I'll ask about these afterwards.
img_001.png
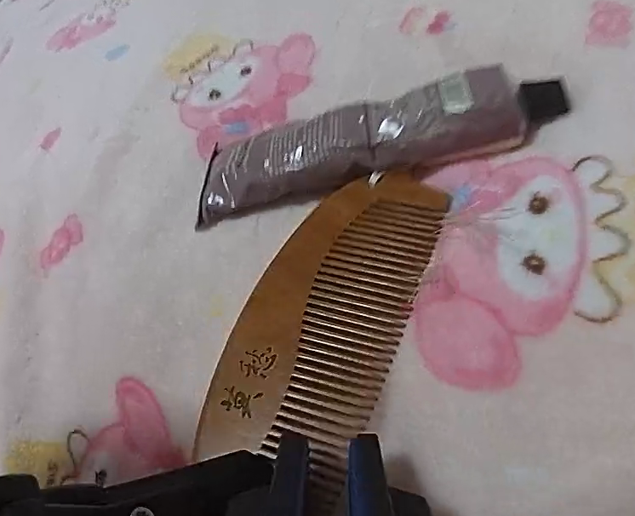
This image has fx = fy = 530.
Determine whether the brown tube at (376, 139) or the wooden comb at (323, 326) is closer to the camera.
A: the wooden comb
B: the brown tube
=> A: the wooden comb
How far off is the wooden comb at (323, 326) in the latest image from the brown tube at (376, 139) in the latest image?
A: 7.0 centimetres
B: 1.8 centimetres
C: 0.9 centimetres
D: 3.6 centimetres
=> A: 7.0 centimetres
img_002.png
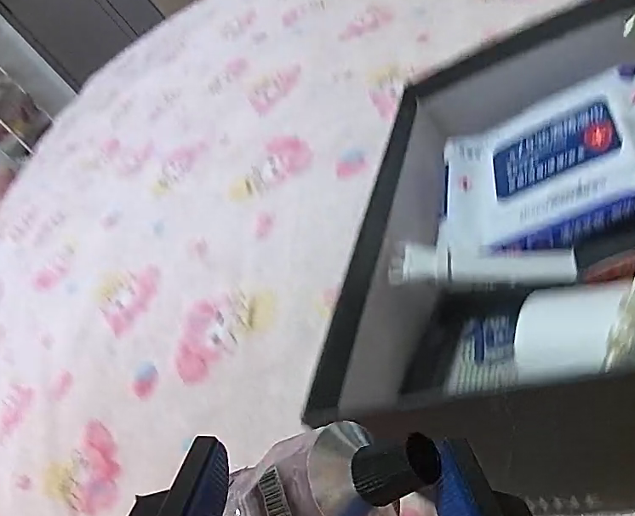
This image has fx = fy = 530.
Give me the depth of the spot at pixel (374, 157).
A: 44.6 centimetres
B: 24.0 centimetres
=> A: 44.6 centimetres
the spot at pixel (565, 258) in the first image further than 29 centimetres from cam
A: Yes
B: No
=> B: No
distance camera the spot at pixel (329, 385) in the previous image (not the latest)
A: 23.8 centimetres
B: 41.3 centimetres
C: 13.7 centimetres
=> C: 13.7 centimetres
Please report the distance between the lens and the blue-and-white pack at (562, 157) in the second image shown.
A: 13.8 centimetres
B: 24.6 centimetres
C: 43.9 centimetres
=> B: 24.6 centimetres
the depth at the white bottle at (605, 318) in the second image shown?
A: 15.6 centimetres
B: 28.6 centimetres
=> A: 15.6 centimetres
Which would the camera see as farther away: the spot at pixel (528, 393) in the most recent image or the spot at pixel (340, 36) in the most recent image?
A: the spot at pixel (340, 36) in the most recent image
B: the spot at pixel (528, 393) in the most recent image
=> A: the spot at pixel (340, 36) in the most recent image
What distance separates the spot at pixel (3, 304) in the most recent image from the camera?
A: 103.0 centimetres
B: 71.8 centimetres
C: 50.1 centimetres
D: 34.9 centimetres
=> B: 71.8 centimetres
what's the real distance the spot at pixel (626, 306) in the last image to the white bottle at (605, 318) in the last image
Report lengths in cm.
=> 0.8 centimetres.
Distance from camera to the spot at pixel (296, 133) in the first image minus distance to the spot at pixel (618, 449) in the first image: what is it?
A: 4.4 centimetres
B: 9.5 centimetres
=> B: 9.5 centimetres
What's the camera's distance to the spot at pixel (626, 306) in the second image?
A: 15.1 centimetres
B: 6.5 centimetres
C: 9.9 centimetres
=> A: 15.1 centimetres
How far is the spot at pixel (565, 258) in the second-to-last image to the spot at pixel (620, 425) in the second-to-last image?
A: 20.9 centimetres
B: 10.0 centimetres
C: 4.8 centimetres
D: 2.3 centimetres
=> C: 4.8 centimetres
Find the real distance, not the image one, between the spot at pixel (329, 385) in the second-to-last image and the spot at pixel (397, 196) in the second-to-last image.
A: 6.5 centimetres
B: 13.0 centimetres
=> A: 6.5 centimetres
